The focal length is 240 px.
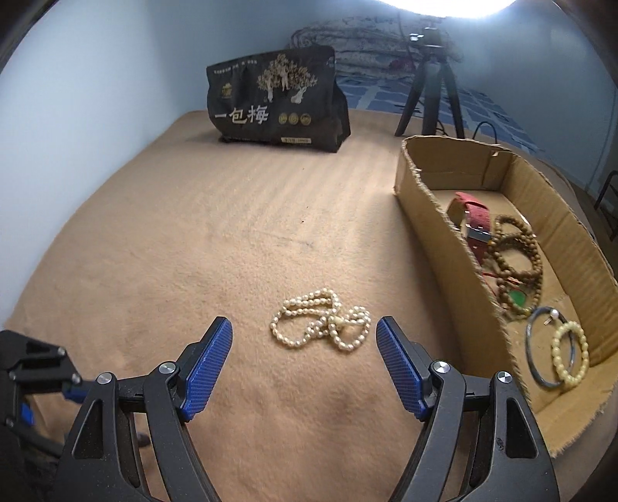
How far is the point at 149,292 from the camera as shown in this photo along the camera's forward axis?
0.603 ft

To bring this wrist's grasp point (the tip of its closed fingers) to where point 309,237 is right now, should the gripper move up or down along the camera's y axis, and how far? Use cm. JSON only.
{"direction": "up", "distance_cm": 5.3}

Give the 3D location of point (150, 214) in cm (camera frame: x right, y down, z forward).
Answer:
(-20.0, -5.5, 26.0)

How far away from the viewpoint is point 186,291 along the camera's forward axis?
0.181 m

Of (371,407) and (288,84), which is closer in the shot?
(371,407)

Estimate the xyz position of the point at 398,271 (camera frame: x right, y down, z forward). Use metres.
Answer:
(0.072, 0.011, 0.171)

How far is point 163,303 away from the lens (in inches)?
6.90

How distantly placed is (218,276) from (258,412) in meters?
0.112

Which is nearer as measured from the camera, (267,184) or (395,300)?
(395,300)

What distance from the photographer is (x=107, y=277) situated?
202 mm

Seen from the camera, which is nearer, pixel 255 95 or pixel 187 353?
pixel 187 353

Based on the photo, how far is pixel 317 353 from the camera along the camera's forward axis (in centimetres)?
14.1

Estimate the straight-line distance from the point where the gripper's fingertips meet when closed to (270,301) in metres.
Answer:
0.047

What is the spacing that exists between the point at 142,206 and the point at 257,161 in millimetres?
180

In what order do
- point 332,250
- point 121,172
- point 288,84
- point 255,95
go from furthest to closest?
point 121,172 → point 255,95 → point 288,84 → point 332,250

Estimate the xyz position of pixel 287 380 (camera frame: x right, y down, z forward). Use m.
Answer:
(-0.010, 0.076, 0.132)

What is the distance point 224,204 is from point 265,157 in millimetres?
106

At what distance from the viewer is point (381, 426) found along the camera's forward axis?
10.7 cm

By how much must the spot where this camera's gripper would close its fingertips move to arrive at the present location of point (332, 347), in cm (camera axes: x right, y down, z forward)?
(1.7, 2.1, 1.3)

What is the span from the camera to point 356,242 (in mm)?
194

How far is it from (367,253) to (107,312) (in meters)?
0.256

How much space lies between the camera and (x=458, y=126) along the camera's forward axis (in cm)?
24.7

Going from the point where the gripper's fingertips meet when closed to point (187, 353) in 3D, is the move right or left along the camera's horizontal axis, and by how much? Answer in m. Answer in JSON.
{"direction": "left", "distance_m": 0.049}

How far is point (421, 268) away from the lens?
6.69 inches

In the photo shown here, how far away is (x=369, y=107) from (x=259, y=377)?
0.573 m

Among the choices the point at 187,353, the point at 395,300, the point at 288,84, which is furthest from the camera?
the point at 288,84

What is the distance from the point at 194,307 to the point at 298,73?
0.300 metres
